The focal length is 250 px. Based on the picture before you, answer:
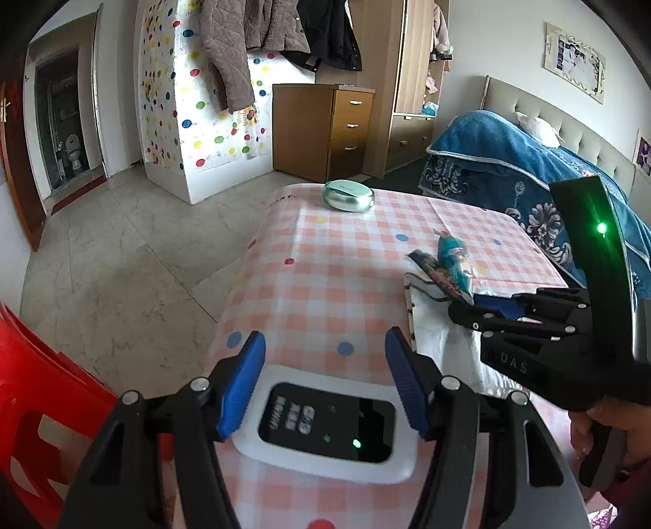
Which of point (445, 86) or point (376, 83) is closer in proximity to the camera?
point (376, 83)

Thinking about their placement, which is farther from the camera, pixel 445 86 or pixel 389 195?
pixel 445 86

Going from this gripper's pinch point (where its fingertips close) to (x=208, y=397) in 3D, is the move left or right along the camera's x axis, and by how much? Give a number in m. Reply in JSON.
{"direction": "left", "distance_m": 0.037}

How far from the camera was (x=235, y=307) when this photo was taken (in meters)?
0.197

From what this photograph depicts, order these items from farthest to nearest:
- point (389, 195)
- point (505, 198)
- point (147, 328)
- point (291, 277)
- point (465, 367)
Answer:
point (147, 328) > point (505, 198) > point (389, 195) > point (291, 277) > point (465, 367)

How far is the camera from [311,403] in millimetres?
120

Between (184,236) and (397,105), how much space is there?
1.395 m

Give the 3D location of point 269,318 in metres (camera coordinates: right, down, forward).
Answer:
(-0.041, 0.032, 0.183)

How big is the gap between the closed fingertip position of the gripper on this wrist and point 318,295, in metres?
0.074

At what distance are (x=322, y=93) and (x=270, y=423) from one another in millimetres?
1359

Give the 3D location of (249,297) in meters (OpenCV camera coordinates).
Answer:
(-0.062, 0.019, 0.200)

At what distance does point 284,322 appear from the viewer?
180 mm

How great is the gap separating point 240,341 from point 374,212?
233mm

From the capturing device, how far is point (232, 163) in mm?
1234

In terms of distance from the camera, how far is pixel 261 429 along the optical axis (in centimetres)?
10.7

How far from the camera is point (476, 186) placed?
488 millimetres

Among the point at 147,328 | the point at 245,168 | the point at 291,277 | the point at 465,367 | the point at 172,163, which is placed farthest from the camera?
the point at 245,168

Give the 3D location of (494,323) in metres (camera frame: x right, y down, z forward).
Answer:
(0.103, 0.030, 0.125)

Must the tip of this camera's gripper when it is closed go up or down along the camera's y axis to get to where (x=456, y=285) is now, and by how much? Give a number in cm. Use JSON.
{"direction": "up", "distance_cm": 2.7}

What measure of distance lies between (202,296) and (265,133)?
1075 millimetres

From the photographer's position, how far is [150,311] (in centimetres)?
67.1

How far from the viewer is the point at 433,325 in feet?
0.582

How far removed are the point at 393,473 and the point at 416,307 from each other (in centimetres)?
12.8

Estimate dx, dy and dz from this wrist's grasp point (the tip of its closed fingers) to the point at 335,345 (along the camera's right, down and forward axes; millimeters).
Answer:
(7, 14, 38)

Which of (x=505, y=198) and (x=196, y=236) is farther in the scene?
(x=196, y=236)

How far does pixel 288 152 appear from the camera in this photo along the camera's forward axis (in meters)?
1.373

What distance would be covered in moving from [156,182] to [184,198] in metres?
0.464
